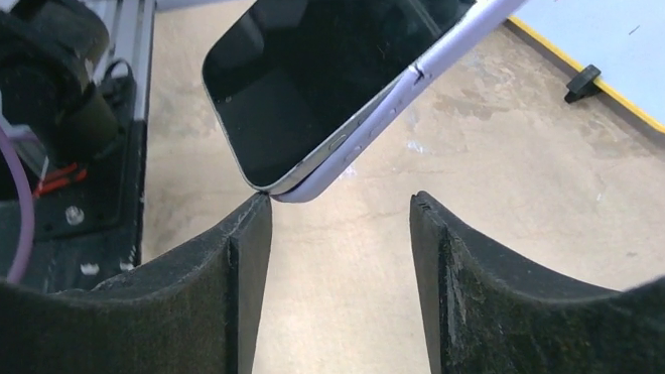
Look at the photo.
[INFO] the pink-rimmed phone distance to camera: 13.4 centimetres
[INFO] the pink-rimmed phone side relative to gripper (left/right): right
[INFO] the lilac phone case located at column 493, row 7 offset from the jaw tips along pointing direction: 2.1 centimetres
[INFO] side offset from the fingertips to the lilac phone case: 4.1 centimetres to the right
